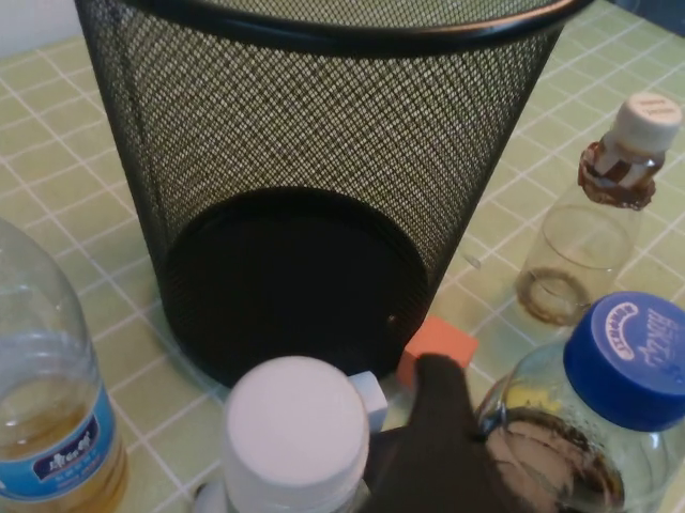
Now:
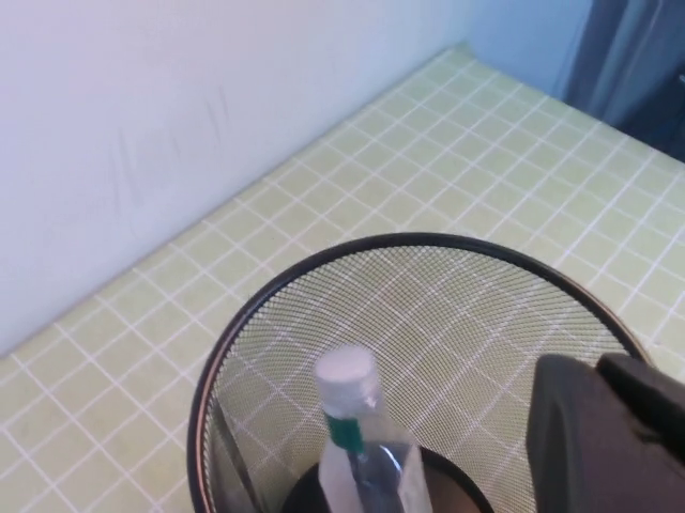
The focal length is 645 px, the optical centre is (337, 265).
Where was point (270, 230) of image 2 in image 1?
hidden
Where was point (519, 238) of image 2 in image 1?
hidden
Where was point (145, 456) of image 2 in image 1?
[52, 174]
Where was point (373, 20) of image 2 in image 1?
out of view
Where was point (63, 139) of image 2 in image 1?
out of view
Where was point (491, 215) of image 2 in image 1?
hidden
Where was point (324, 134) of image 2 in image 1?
out of view
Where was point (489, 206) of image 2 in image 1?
hidden
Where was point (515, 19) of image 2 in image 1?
out of view
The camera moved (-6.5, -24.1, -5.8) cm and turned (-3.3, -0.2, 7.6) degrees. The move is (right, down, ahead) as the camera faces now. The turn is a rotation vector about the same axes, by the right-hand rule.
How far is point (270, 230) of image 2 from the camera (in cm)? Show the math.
Same point in image 1: hidden, so can't triangulate
Estimated depth ≈ 72.7 cm
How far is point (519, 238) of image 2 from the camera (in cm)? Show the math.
Same point in image 1: hidden, so can't triangulate
Estimated depth ≈ 72.3 cm
